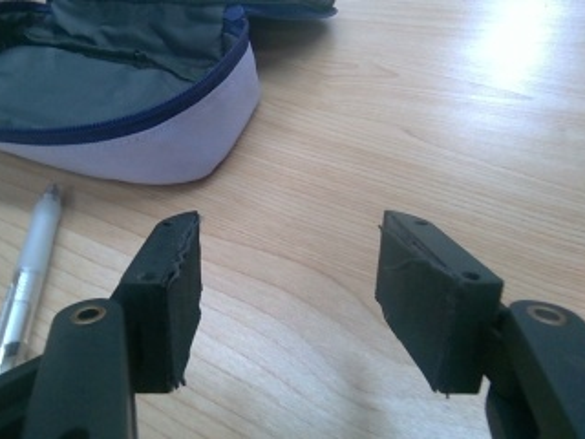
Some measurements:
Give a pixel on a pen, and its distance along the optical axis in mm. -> x=28, y=278, 150 mm
